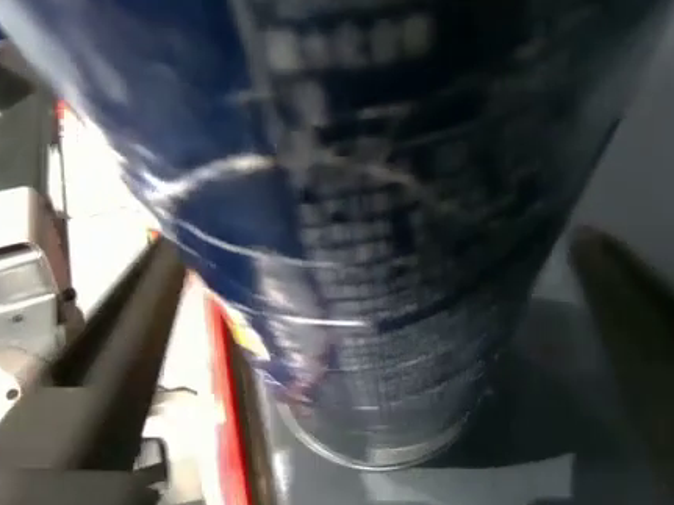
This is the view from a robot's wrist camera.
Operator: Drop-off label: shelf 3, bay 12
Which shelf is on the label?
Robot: The label says shelf 3.
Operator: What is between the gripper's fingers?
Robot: A dark blue, shiny package with printed white text is between the fingers.
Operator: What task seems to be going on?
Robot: The gripper seems to be picking up or placing a dark blue packaged item.
Operator: whats closer to the camera the point at (652, 222) or the point at (566, 490)
Robot: The point at (566, 490) is the nearer one.
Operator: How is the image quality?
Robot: Blurry, with an overexposed background
Operator: What's the distance from my viewpoint to the point at (584, 460)? In centimeters, please.
Robot: I'd estimate 15.2 centimetres.
